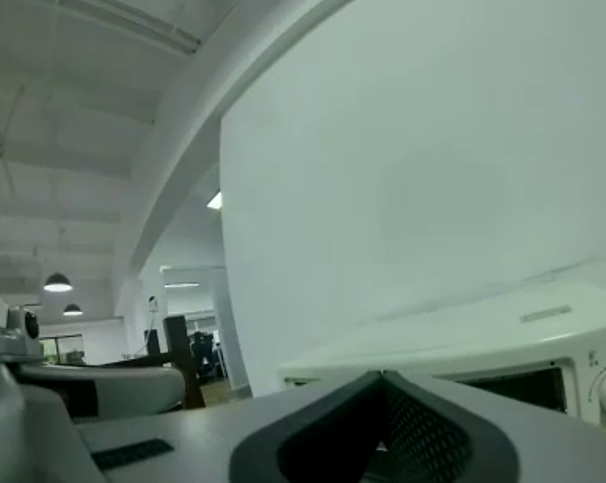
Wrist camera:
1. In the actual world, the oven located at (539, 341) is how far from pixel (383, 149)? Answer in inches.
19.7 in.
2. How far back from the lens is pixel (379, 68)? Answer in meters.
0.543 m.
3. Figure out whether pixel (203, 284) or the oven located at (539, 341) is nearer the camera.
The oven located at (539, 341).
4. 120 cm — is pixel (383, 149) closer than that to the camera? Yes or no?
Yes.
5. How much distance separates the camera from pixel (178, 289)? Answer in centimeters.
432.0 cm.
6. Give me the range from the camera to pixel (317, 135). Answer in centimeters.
67.5 cm.
